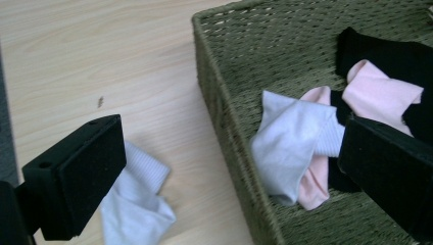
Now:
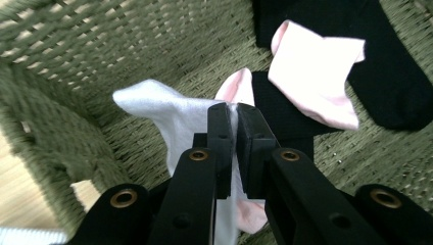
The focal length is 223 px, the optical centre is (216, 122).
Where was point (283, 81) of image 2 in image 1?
[356, 102]
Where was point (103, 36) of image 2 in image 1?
[247, 36]
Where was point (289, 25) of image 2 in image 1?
[366, 63]
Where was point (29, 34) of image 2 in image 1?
[222, 23]
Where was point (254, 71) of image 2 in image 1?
[332, 90]
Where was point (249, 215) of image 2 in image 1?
[312, 193]
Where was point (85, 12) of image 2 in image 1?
[253, 19]
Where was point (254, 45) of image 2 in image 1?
[333, 72]
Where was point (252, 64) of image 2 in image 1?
[329, 86]
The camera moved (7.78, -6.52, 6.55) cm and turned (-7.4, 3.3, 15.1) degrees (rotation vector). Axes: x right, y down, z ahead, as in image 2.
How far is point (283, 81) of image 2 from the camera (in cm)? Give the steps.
Match in image 1: (356, 102)
Lens distortion: small
Corrected for the turn = (356, 102) rotated by (7.4, -3.3, -15.1) degrees = (329, 40)
Disparity in x = 329 − 283 = 46 px
Pixels from centre = 329 − 216 = 113 px
Depth = (focal length × move right − pixels from centre × move ahead) ÷ disparity = (223 × 7.78 − 113 × 6.55) ÷ 46 = (1734.94 − 740.15) ÷ 46 = 994.79 ÷ 46 = 21.6 cm
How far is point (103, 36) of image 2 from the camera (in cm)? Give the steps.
Match in image 1: (247, 36)
Lens distortion: small
Corrected for the turn = (247, 36) rotated by (7.4, -3.3, -15.1) degrees = (207, -2)
Disparity in x = 207 − 103 = 104 px
Pixels from centre = 207 − 216 = -9 px
Depth = (focal length × move right − pixels from centre × move ahead) ÷ disparity = (223 × 7.78 − (-9) × 6.55) ÷ 104 = (1734.94 − (-58.95)) ÷ 104 = 1793.89 ÷ 104 = 17.2 cm
